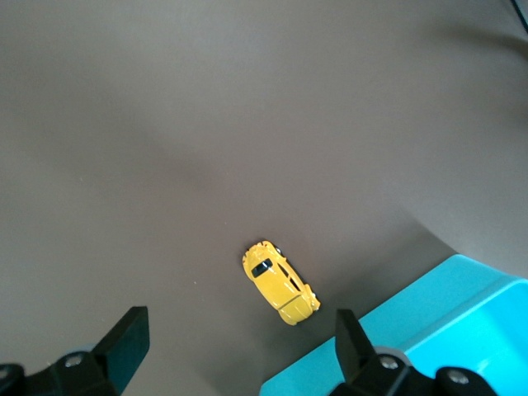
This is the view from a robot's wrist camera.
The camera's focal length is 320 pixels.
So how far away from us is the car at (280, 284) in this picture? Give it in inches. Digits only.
13.9
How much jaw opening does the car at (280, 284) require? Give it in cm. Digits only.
4.6
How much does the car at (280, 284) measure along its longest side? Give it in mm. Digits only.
105
